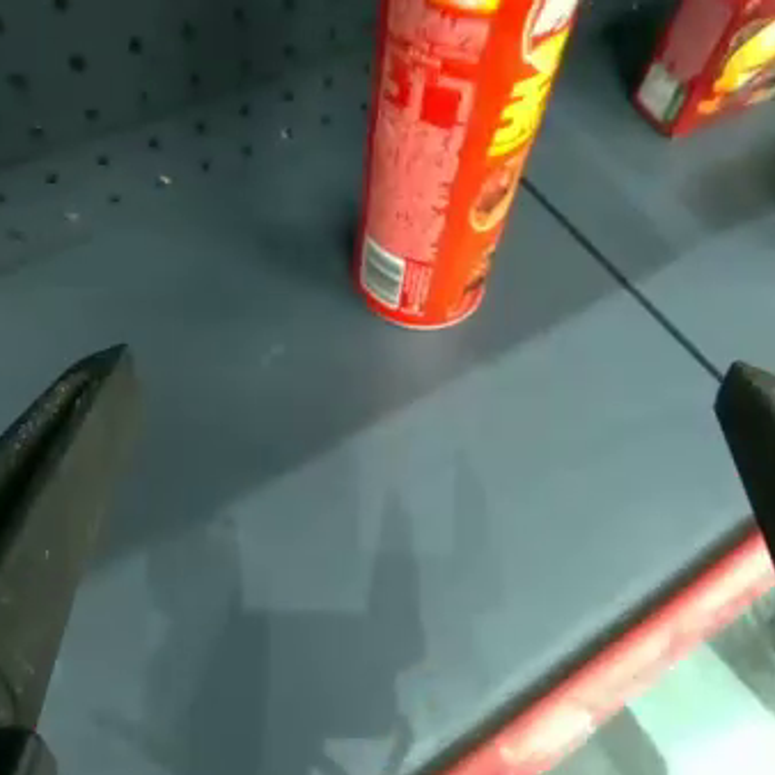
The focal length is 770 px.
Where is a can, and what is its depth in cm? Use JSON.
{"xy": [466, 65], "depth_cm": 25.1}
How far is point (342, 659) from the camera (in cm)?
28.5
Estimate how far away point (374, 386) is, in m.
0.35
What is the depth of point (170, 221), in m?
0.38
